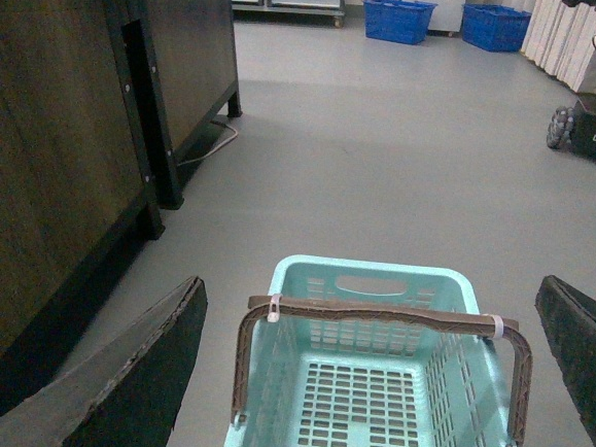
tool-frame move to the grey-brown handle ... left 6 millimetres / down 214 millimetres / forward 215 millimetres
